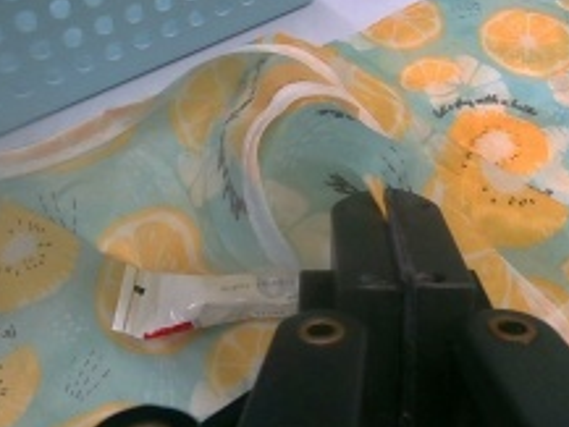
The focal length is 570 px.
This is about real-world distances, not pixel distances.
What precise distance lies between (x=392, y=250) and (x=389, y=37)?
22.4 cm

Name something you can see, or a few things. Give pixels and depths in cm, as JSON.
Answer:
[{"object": "small white packet", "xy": [203, 297], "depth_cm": 21.2}, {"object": "basket", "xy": [38, 22], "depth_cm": 24.7}]

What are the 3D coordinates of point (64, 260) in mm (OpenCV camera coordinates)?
(-88, 19, 237)

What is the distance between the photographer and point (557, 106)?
0.264m

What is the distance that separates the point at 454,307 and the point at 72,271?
187 millimetres

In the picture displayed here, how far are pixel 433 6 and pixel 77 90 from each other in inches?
7.52

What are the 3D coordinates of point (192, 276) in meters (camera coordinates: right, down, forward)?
(-0.034, 0.023, 0.217)

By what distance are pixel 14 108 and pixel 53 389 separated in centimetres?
13.5

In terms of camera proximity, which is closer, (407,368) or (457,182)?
(407,368)

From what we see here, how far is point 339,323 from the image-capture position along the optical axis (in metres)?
0.076

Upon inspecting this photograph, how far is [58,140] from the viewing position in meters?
0.268

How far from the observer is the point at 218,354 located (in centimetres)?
20.8

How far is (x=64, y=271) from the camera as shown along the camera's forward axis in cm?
23.4

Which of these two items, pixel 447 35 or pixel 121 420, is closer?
pixel 121 420

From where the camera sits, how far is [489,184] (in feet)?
0.788

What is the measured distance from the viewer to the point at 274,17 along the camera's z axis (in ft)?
1.031

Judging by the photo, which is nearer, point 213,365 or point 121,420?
point 121,420

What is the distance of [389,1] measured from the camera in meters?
0.323
